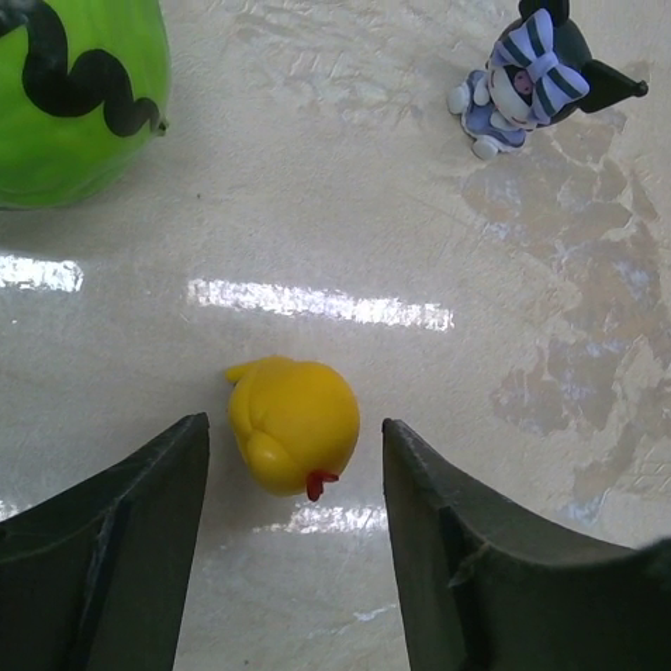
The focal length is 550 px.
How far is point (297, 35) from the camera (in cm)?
19.7
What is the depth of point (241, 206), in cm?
18.9
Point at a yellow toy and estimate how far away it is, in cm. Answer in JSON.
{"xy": [294, 408], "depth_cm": 14.0}
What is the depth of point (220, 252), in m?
0.187
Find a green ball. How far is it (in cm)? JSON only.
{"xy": [7, 104], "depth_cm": 10.8}
